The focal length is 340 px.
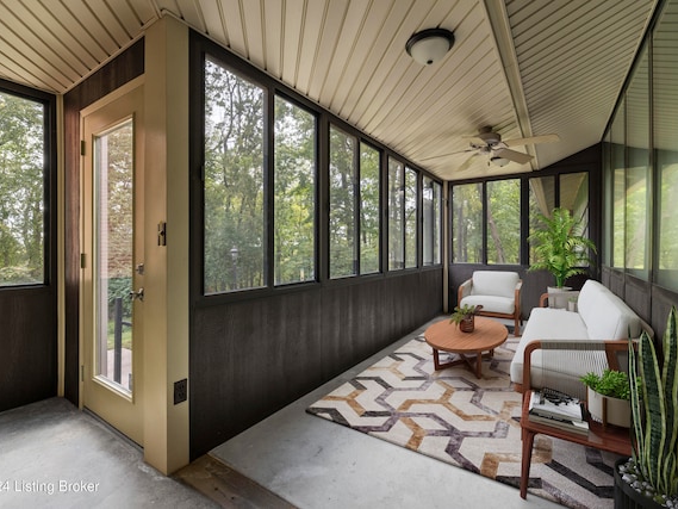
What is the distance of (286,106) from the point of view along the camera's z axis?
275 centimetres

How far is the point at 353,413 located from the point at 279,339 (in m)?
0.78

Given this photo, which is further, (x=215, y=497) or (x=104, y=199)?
(x=104, y=199)

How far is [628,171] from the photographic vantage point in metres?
3.03

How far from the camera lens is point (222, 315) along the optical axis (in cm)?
221

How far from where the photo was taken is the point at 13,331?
2.68 m

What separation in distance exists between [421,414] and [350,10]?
265 centimetres

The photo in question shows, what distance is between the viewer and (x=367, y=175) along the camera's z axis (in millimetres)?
3920

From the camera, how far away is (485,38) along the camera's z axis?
212cm

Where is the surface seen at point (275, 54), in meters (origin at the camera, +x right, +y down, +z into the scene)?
(-0.40, -1.30, 2.23)

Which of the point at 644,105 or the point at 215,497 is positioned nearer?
the point at 215,497

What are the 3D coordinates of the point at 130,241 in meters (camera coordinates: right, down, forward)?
(-1.33, -0.08, 2.23)

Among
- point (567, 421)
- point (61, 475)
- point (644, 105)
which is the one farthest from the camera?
point (644, 105)

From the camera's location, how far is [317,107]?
302 cm

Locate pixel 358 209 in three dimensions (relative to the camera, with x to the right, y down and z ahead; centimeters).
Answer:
(21, -49, 370)

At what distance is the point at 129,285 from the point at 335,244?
1.73 meters

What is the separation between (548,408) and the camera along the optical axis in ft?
5.60

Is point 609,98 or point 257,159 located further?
point 609,98

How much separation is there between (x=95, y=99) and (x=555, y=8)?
3.05 metres

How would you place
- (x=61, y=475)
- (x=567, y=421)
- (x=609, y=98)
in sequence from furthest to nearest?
(x=609, y=98) → (x=61, y=475) → (x=567, y=421)

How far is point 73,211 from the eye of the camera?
8.98 feet

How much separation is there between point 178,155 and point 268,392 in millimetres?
1734

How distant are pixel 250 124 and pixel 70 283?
1.91 meters
